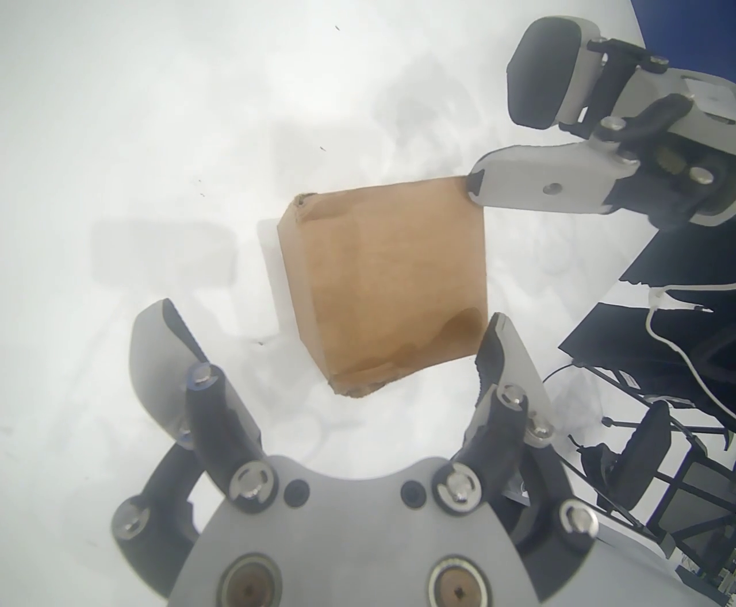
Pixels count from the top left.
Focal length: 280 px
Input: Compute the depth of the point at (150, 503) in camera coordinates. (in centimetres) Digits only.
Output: 6.5
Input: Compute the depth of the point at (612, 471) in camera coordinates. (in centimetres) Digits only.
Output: 116.1
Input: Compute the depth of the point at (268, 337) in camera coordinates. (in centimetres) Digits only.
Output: 17.8
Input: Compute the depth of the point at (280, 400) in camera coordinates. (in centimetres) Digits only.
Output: 18.6
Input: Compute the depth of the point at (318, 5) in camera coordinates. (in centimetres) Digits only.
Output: 16.0
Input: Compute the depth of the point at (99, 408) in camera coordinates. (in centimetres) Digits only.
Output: 14.9
